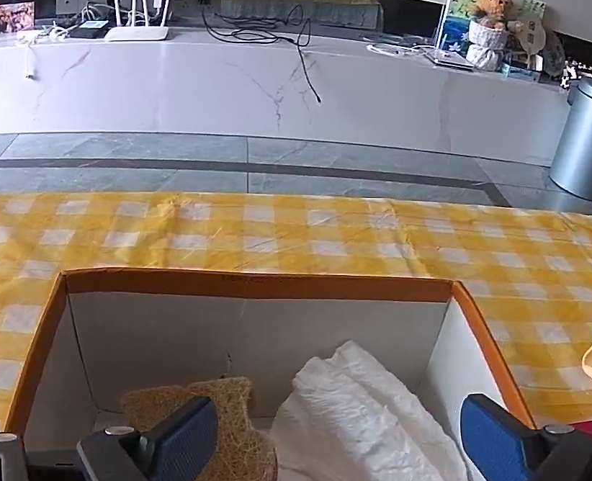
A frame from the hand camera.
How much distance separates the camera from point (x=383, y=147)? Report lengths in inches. About 67.0 in
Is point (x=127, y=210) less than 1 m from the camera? Yep
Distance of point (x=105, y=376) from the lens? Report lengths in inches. About 11.1 in
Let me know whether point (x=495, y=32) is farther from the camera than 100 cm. Yep
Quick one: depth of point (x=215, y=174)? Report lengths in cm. About 142.8 cm
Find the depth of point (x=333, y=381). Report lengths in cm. About 26.8 cm
